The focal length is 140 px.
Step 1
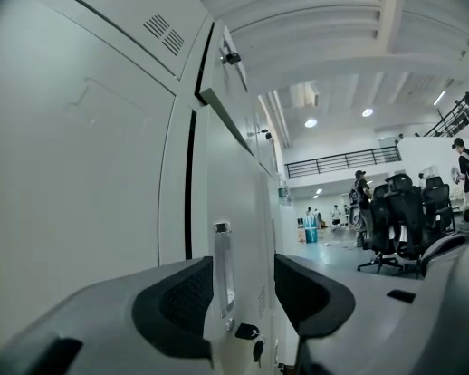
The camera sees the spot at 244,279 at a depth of 7 in.
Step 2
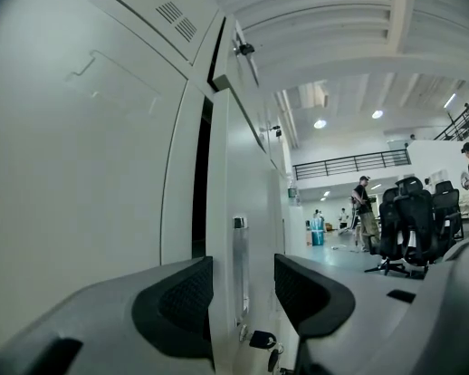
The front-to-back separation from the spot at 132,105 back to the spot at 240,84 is 5 in.
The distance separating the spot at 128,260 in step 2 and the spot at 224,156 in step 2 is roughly 4 in.
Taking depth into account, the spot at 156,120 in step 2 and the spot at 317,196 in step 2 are 252 in apart.
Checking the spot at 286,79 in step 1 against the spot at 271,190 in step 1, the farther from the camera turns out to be the spot at 286,79 in step 1.
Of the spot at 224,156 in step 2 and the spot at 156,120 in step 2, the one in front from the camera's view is the spot at 156,120 in step 2.
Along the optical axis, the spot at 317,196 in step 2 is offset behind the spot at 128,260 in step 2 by 208 in.
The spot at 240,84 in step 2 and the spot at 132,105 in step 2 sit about 8 in from each other.
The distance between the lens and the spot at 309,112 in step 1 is 173 in.
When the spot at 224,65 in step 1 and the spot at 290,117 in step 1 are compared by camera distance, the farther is the spot at 290,117 in step 1.
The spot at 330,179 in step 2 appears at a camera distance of 195 in.
